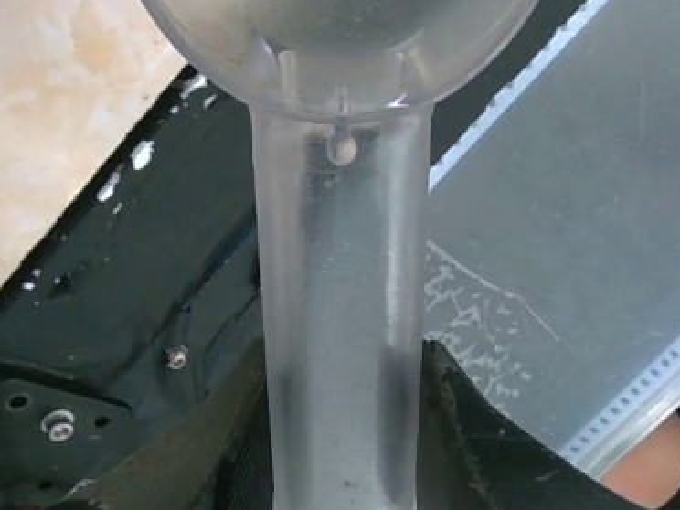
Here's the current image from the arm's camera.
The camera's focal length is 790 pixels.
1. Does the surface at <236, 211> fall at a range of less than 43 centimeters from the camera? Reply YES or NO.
YES
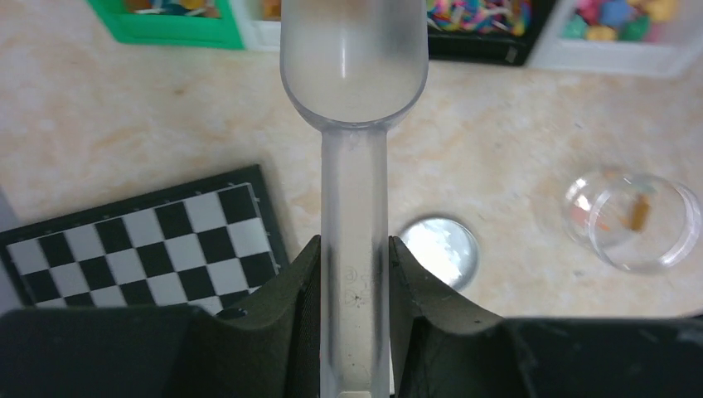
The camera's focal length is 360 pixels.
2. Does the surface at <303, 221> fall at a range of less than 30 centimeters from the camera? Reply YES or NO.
NO
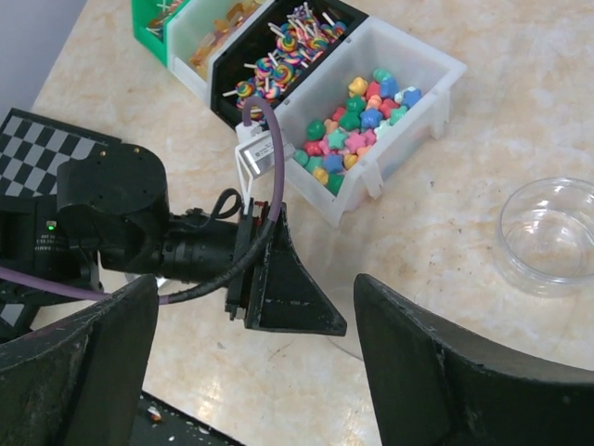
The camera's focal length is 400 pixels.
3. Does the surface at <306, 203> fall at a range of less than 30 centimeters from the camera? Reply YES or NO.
NO
